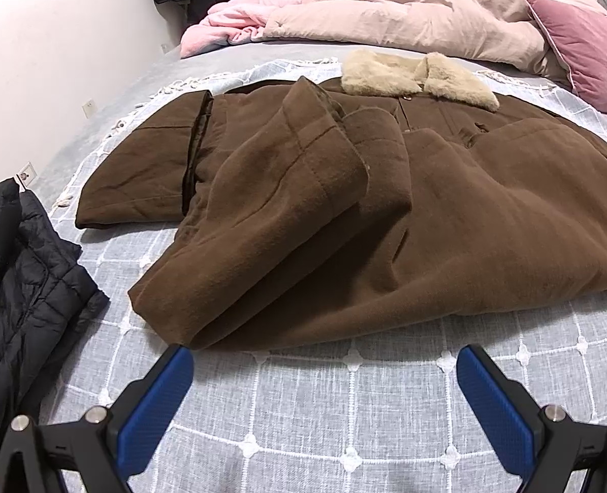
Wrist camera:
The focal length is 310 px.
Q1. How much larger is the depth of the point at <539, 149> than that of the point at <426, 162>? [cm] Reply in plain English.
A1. My estimate is 3.8 cm.

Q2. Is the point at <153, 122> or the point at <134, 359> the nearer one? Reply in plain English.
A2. The point at <134, 359>, by the look of it.

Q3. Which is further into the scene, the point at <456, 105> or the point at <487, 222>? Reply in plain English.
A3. Probably the point at <456, 105>.

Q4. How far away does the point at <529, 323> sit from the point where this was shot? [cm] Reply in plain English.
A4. Estimated at 18.9 cm.

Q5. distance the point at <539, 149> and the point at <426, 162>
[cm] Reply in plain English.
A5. Somewhere around 16.5 cm.

